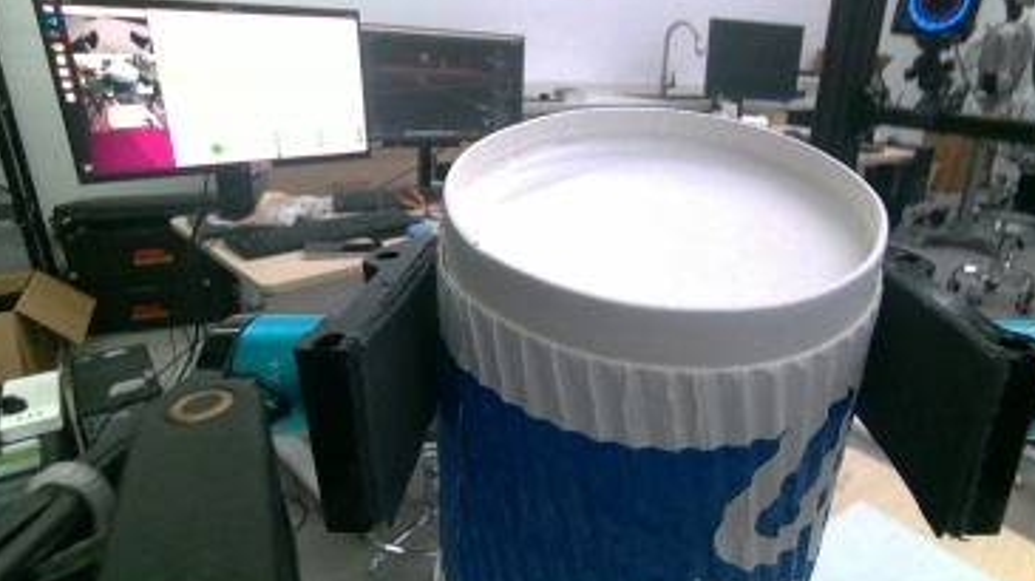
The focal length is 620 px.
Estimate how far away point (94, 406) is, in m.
1.29
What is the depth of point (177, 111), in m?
1.31
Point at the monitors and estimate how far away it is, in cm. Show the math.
Position in the image: (202, 80)
Endpoints: (196, 0), (212, 169)
Span in the image = sqrt((212 - 196)^2 + (169 - 0)^2) = 170 px
Real span ≈ 35.4 cm
Depth = focal length * real span / span in the image = 620 * 35.4 / 170 = 129.1 cm
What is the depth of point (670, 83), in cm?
366.7
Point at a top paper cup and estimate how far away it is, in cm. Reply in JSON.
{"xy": [650, 358], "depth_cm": 6.8}
